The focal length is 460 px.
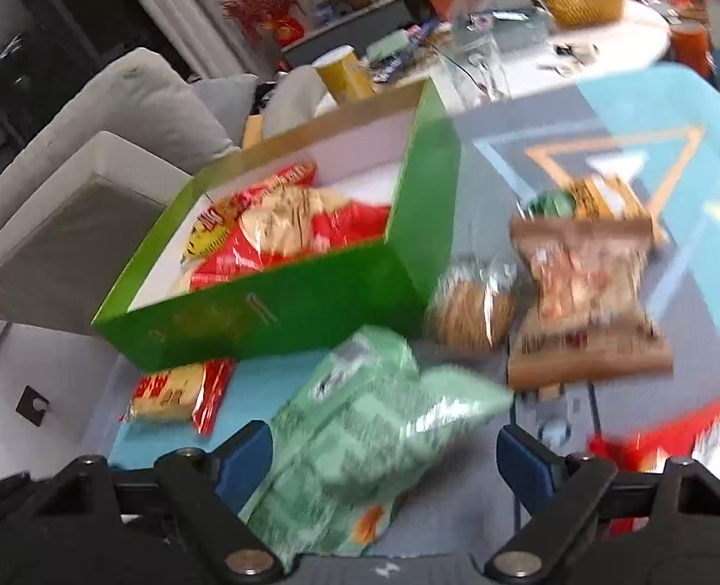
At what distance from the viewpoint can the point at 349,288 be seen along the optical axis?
22.9 centimetres

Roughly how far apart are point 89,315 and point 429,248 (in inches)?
30.98

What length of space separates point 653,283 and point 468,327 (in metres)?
0.098

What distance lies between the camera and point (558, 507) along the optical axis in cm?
6.7

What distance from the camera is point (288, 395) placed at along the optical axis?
0.870 feet

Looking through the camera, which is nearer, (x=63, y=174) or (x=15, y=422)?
(x=63, y=174)

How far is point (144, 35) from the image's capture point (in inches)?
71.71

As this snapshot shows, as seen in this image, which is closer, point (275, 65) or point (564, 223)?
point (564, 223)

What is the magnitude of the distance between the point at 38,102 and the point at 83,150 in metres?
1.304

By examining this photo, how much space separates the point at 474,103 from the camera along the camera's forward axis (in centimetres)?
60.3

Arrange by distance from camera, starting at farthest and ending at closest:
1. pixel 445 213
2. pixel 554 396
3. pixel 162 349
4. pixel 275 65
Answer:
pixel 275 65 → pixel 162 349 → pixel 445 213 → pixel 554 396

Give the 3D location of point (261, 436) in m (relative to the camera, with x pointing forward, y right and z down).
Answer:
(0.118, -0.027, 0.039)

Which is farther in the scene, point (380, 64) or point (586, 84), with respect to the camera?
point (380, 64)

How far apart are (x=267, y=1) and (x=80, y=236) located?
2.045m

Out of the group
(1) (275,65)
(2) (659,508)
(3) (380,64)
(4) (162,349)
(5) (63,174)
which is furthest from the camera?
(1) (275,65)

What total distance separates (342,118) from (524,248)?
0.756ft

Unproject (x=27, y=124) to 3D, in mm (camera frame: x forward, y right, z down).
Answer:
(1219, -1182, -611)

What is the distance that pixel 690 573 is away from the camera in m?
0.041

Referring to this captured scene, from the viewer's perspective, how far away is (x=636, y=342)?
169 millimetres

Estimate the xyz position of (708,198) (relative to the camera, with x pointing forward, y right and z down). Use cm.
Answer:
(20.4, 20.0, -5.9)

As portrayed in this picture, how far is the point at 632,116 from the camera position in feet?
0.946

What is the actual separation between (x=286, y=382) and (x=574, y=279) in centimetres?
17.5

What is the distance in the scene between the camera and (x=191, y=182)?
455mm
